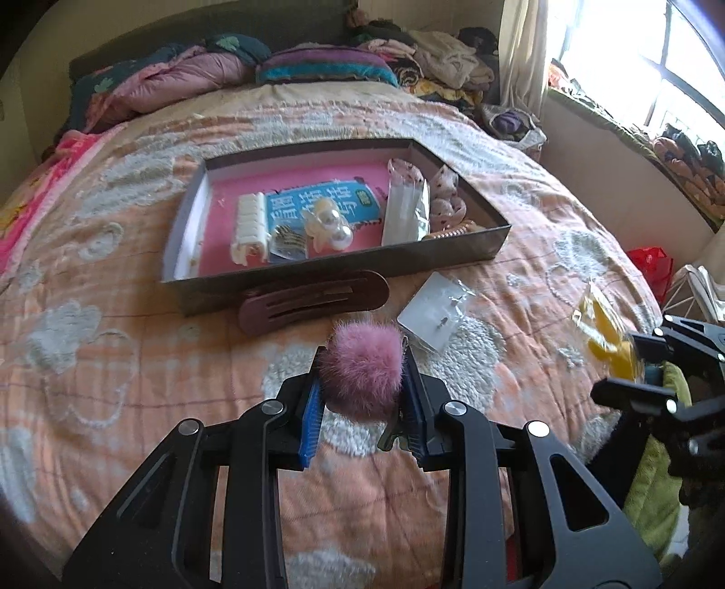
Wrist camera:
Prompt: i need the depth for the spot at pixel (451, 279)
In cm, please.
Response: Depth: 23.7 centimetres.

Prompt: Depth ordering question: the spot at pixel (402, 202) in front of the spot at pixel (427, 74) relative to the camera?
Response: Yes.

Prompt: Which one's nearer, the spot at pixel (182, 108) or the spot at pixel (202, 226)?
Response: the spot at pixel (202, 226)

